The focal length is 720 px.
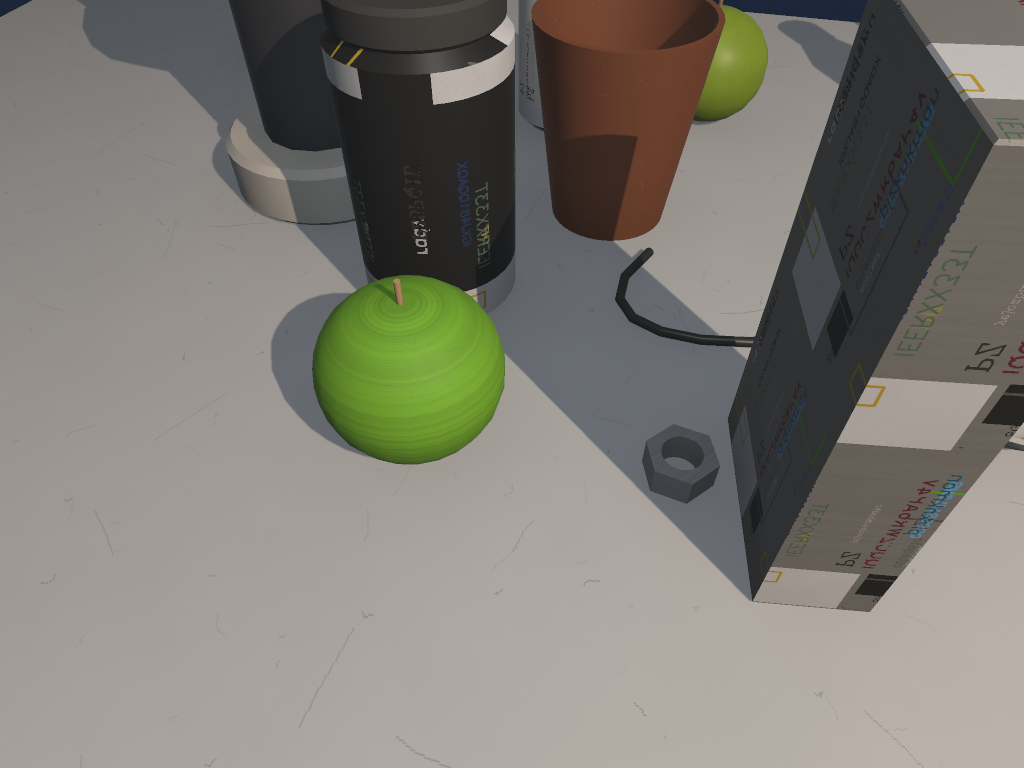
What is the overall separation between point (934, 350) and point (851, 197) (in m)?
0.05

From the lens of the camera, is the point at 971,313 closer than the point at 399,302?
Yes

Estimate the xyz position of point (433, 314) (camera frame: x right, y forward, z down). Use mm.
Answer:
(-28, 257, -25)

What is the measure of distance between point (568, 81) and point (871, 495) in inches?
8.92

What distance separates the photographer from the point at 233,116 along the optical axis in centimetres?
49.6

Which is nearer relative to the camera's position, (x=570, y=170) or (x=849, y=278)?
(x=849, y=278)

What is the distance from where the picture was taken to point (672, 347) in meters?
0.34

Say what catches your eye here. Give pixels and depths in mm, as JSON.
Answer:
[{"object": "cup", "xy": [619, 104], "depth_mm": 329}]

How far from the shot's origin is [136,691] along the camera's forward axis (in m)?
0.23

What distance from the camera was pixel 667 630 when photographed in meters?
0.25

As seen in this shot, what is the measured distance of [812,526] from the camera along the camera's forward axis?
0.707 feet

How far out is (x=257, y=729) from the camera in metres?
0.23

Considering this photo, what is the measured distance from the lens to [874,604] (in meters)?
0.25

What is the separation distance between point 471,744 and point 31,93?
552 mm

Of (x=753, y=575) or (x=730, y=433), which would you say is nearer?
(x=753, y=575)

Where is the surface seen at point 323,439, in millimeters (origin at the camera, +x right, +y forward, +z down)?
(-80, 305, 23)

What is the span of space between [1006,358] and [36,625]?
0.30 m

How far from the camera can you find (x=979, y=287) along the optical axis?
0.15m
